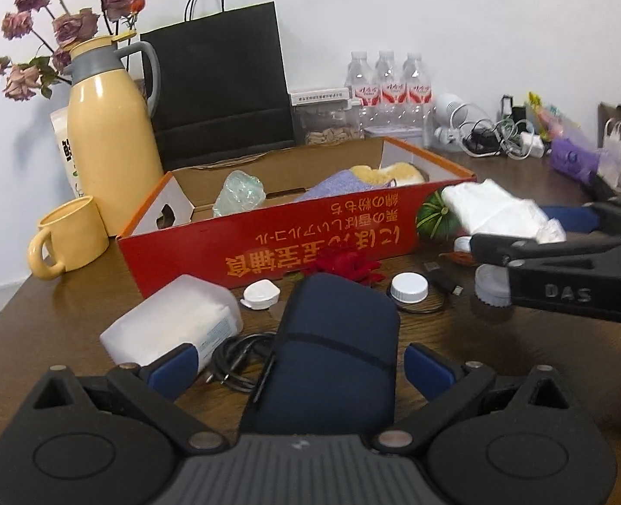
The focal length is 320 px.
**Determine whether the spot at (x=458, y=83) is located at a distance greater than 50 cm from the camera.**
Yes.

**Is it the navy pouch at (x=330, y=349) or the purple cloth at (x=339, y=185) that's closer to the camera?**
navy pouch

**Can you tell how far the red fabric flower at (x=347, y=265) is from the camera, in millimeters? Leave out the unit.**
241

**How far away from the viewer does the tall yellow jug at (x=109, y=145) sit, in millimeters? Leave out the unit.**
380

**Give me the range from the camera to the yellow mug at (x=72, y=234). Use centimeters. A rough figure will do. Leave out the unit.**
35

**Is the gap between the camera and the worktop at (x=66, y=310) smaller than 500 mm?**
Yes.

